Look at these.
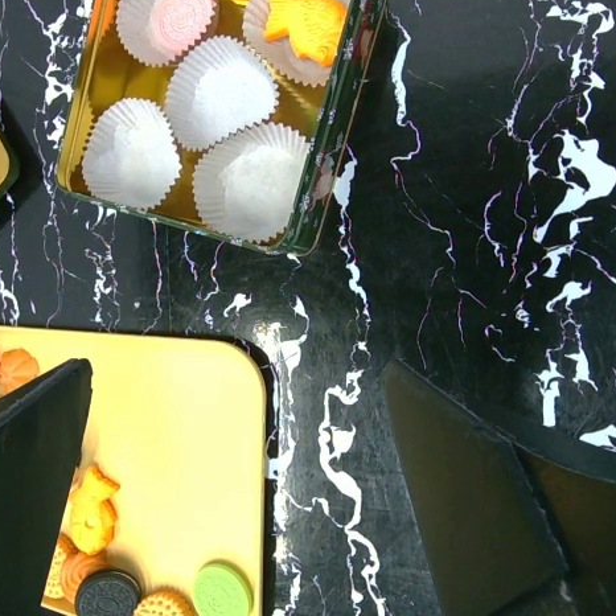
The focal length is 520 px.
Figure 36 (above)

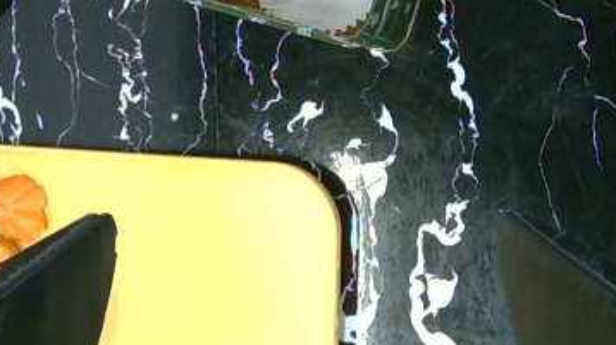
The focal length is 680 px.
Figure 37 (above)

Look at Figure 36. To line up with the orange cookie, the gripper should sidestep left.
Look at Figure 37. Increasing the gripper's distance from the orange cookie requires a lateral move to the right.
